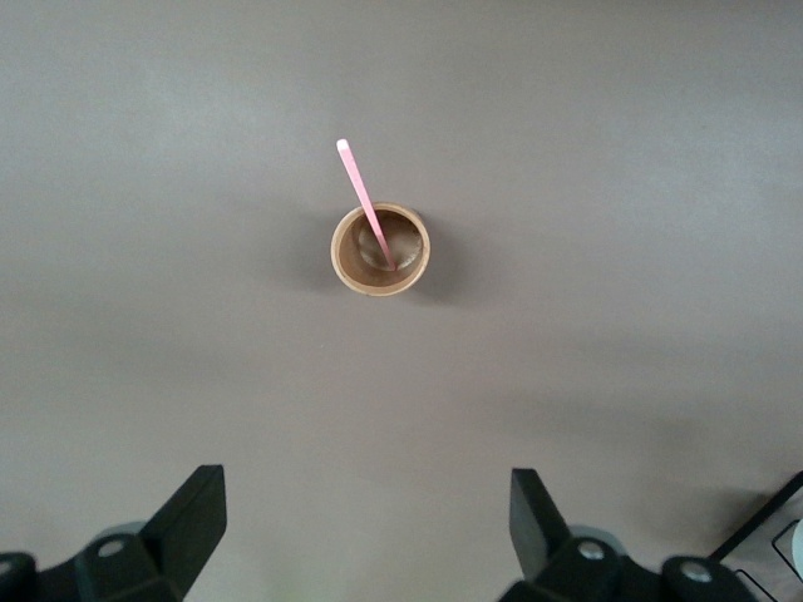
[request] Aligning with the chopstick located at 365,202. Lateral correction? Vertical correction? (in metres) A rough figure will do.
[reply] Left: 0.02 metres and up: 0.11 metres
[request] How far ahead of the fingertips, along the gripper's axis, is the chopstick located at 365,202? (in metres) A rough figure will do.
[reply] About 0.24 metres
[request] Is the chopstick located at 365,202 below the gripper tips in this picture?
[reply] No
